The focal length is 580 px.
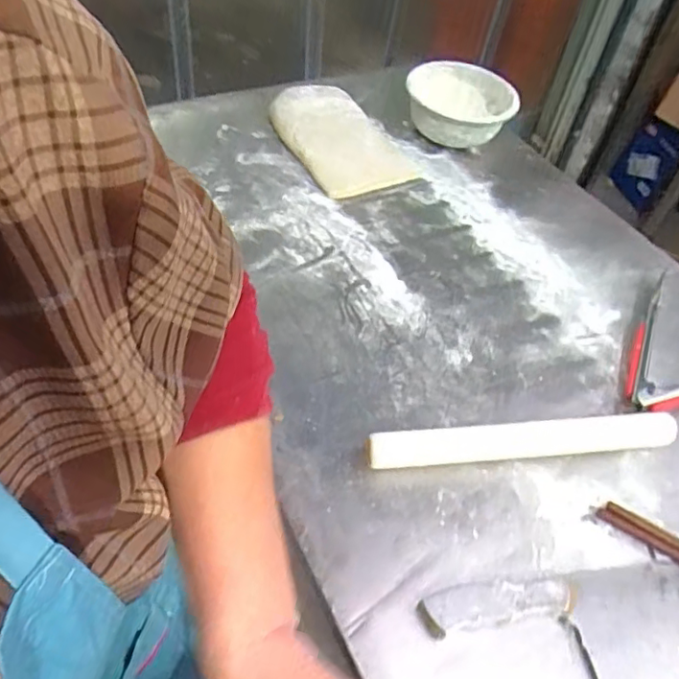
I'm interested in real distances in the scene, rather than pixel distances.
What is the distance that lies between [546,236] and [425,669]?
54.4cm

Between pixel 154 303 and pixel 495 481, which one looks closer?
pixel 154 303

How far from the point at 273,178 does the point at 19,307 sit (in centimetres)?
64.8

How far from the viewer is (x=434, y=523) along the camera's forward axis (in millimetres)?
501

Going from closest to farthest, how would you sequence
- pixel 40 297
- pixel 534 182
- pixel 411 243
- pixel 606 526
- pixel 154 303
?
pixel 40 297
pixel 154 303
pixel 606 526
pixel 411 243
pixel 534 182

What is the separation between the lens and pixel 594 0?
2138 mm

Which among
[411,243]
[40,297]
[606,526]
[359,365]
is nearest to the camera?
[40,297]

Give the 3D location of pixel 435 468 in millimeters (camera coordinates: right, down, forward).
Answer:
(85, 114, 528)

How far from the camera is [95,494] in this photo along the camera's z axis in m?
0.26

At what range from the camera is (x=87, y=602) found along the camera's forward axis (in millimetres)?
249

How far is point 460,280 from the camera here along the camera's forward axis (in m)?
0.69

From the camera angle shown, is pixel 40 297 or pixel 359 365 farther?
pixel 359 365

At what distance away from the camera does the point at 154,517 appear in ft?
0.88

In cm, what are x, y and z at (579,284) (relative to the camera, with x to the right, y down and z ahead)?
(29.0, -6.7, 71.3)

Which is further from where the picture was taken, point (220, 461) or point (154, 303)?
point (220, 461)

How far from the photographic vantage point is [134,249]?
0.21 m

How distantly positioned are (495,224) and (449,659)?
20.72 inches

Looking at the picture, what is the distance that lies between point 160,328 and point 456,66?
0.82 meters

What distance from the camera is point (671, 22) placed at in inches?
72.50

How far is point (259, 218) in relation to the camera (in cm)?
72.8

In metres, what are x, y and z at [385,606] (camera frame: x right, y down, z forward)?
(0.034, 0.200, 0.447)

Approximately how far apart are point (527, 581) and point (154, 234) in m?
0.41

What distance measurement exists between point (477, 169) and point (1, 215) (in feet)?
2.63
